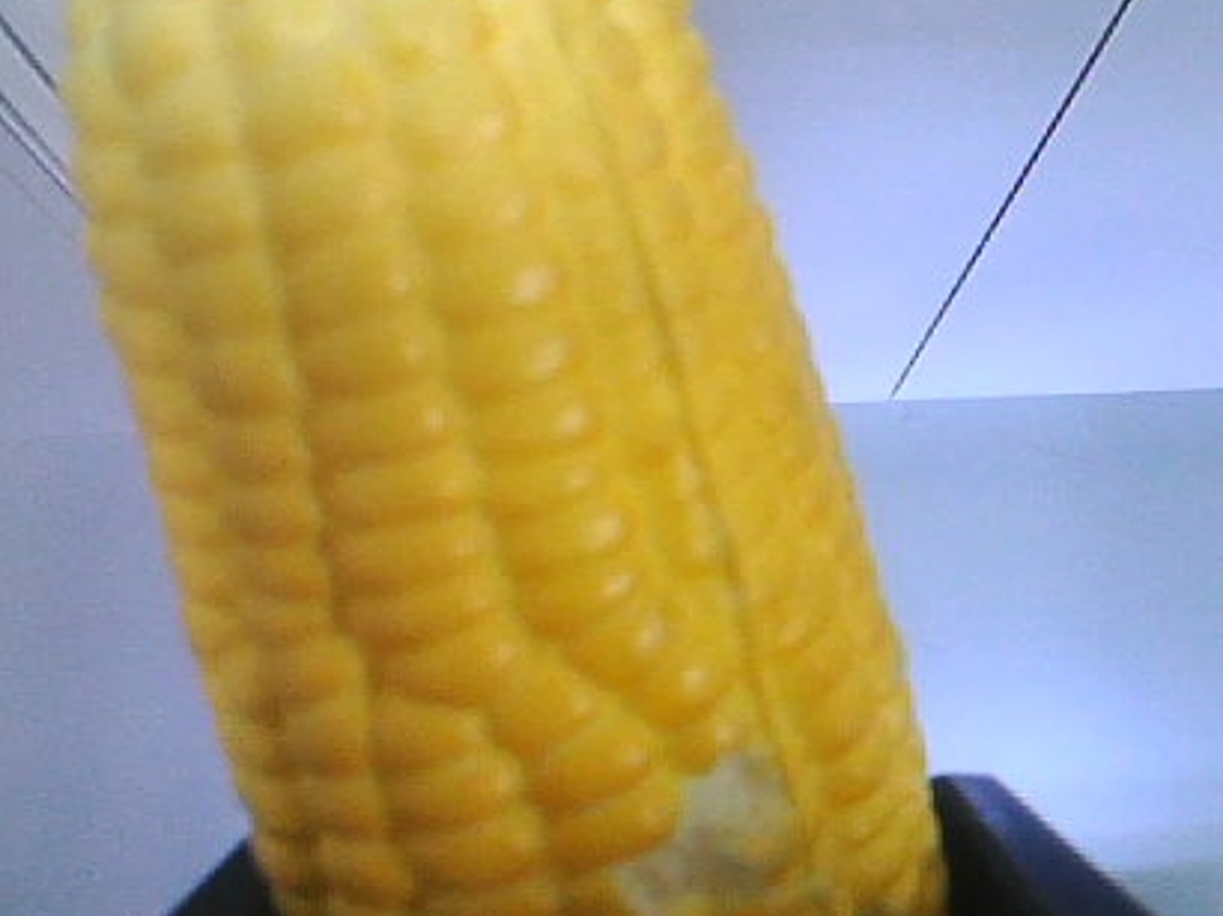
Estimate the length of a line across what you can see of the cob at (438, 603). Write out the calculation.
Actual span ~ 4.3 cm
Edge pixels: (204, 673), (847, 482)
Span in pixels = sqrt((847 - 204)**2 + (673 - 482)**2) = 671 px
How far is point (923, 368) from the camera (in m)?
0.99
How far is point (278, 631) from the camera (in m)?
0.09
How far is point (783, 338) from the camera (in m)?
0.10
